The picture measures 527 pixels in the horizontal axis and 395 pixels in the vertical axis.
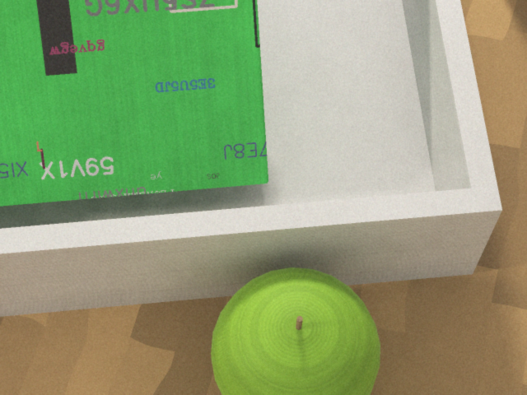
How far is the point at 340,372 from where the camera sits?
0.509 m

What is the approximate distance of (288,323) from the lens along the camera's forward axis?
51.1 centimetres

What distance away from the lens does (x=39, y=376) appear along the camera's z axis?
0.570 metres

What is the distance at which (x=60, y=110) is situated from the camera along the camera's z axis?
1.778 feet

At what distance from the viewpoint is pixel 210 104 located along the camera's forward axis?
54.6cm

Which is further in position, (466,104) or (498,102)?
(498,102)

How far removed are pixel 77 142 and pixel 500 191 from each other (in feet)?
0.692

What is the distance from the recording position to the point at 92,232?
51.9cm

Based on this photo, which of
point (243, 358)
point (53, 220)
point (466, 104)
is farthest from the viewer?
point (53, 220)

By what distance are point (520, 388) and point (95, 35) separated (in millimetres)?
251

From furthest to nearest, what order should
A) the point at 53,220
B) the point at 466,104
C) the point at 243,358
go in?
the point at 53,220 > the point at 466,104 > the point at 243,358

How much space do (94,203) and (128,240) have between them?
91mm

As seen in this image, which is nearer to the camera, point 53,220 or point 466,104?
point 466,104

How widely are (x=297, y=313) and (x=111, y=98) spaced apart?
12.6 centimetres

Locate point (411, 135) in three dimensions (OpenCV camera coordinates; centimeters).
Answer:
(7.4, -3.1, 62.2)

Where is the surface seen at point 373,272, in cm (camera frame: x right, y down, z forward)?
(5.1, 3.5, 57.9)

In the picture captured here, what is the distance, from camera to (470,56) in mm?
558

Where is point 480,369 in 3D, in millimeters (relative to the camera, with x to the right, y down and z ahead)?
(101, 80, 574)

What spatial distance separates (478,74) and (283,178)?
119 mm

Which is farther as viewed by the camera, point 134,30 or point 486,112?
point 486,112

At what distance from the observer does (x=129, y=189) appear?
557 millimetres

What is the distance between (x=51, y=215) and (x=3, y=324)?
2.29 inches

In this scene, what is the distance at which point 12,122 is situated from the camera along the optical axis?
1.778 ft
